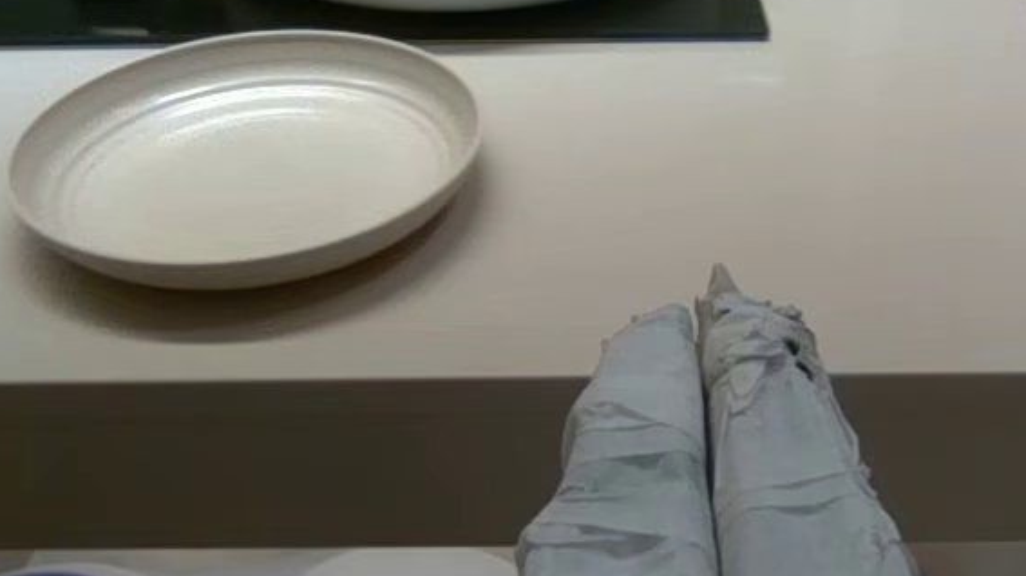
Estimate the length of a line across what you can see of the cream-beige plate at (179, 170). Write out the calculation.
Real span ~ 19.5 cm
Endpoints: (11, 195), (479, 128)
Span in the image = sqrt((479 - 11)**2 + (195 - 128)**2) = 473 px
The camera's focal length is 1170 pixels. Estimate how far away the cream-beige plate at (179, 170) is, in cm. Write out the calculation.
Depth = focal length * real span / span in the image = 1170 * 19.5 / 473 = 48.2 cm
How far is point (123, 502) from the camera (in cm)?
44.9
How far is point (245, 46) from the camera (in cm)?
55.6
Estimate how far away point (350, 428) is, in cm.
42.1
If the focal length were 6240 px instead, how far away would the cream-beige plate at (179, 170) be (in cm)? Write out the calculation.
Depth = focal length * real span / span in the image = 6240 * 19.5 / 473 = 257.3 cm
